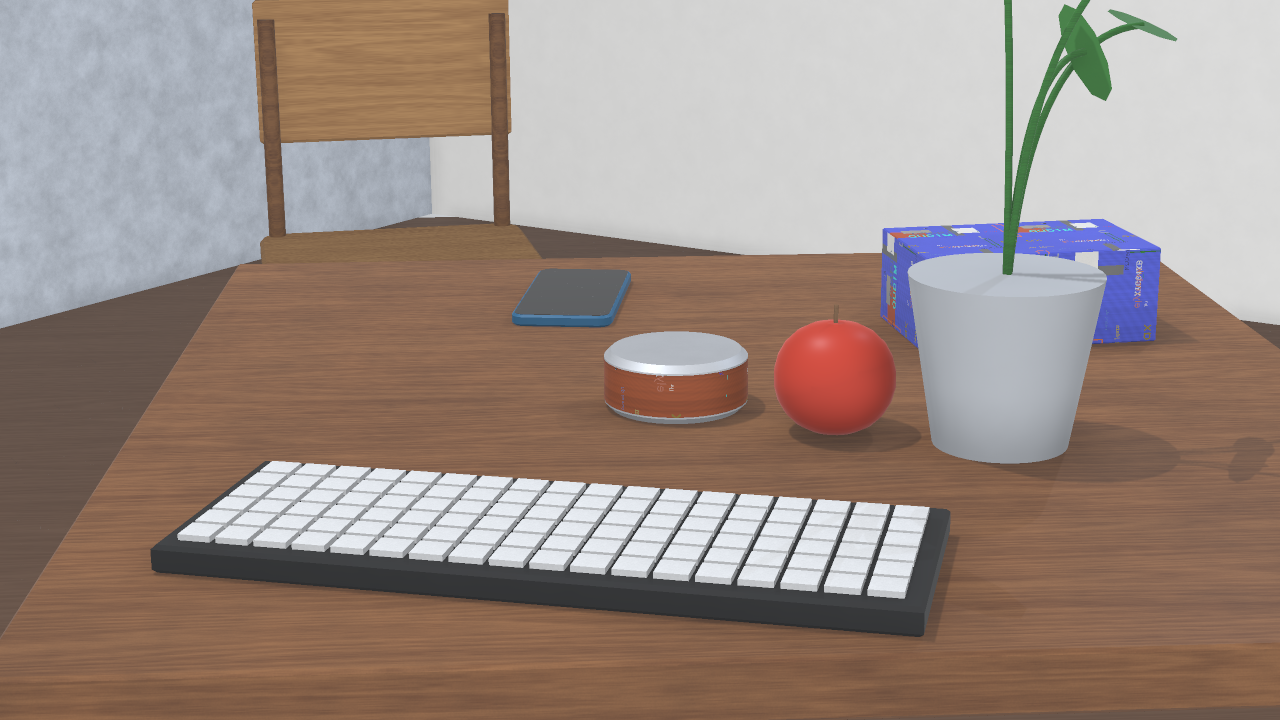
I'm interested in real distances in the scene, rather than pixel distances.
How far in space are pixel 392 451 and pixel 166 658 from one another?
0.285 m

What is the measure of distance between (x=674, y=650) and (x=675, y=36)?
456.1 cm

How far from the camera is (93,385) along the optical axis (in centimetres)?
418.3

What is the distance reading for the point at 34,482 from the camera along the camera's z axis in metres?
3.586

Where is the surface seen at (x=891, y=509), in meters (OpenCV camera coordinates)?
(0.122, 0.072, 0.977)

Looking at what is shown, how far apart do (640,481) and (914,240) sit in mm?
360

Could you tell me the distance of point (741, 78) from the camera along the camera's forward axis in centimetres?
522.6

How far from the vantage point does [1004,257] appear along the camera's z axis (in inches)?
43.09

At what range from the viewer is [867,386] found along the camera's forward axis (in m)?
1.107

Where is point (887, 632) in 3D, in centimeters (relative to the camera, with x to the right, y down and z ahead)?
(10.6, 11.7, 86.4)

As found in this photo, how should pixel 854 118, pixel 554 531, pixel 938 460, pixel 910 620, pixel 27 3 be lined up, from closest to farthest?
pixel 910 620, pixel 554 531, pixel 938 460, pixel 27 3, pixel 854 118

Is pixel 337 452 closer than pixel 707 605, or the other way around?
pixel 707 605

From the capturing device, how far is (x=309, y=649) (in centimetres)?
85.5

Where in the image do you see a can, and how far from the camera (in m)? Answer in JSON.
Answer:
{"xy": [676, 377], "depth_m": 1.149}

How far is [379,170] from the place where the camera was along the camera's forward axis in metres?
5.683

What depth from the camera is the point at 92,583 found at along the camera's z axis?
3.050ft

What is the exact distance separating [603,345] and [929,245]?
0.735 feet

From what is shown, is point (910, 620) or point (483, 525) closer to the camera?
point (910, 620)
